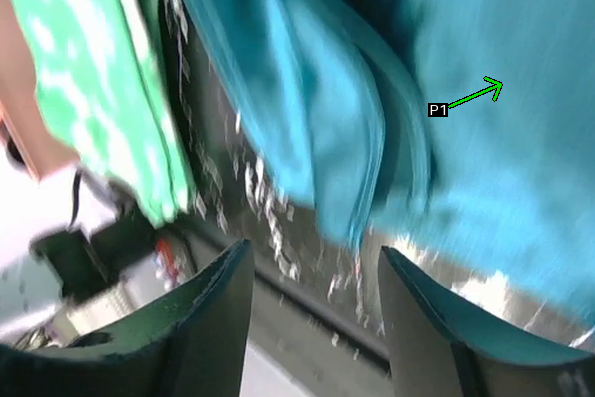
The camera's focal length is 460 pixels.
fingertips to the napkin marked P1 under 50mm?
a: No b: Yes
a
